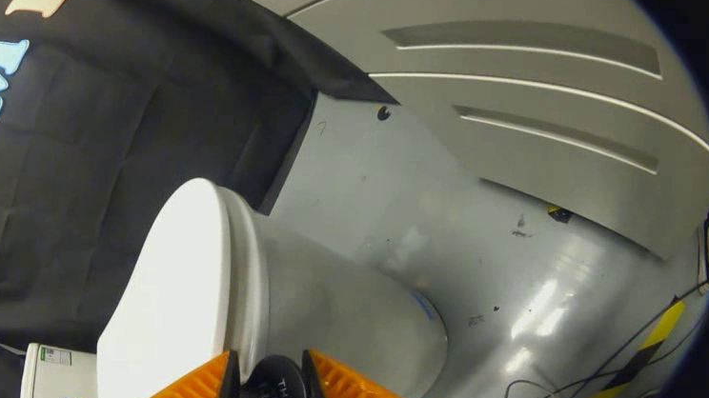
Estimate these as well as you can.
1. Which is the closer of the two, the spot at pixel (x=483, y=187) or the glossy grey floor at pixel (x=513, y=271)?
glossy grey floor at pixel (x=513, y=271)
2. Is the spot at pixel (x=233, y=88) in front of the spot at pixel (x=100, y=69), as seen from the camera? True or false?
false
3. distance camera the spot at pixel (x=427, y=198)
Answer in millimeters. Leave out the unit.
566
